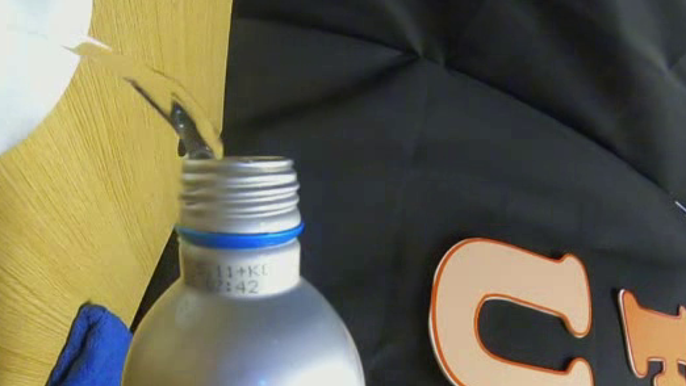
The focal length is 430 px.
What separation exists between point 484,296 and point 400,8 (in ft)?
1.68

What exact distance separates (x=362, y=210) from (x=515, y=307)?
0.927 feet

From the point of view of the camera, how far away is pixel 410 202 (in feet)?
2.08

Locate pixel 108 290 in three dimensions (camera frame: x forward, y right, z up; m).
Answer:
(0.327, -0.211, -0.095)

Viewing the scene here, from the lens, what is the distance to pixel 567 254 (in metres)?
0.66

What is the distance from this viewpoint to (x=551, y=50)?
65.4 centimetres

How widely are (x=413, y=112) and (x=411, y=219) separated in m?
0.21

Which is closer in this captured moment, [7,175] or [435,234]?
[7,175]

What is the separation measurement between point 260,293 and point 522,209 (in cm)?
68.4

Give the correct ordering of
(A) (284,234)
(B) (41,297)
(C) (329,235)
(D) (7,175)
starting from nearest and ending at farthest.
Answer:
(A) (284,234) → (D) (7,175) → (B) (41,297) → (C) (329,235)

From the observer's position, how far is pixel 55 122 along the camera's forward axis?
196mm

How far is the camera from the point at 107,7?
0.754 feet

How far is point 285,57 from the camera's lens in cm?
64.6

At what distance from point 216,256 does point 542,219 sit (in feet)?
2.34

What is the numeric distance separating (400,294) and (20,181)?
18.38 inches

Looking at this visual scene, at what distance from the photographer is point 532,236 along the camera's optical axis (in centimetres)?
66.1

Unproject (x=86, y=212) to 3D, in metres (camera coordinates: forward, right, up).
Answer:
(0.257, -0.179, -0.008)

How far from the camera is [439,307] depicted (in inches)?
21.28

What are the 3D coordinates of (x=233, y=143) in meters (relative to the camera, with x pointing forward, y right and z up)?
(0.663, -0.172, 0.094)

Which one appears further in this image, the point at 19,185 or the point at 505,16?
the point at 505,16

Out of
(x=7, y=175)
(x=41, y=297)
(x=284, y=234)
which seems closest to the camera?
(x=284, y=234)

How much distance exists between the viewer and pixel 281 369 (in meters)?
0.08

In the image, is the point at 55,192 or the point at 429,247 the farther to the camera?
the point at 429,247
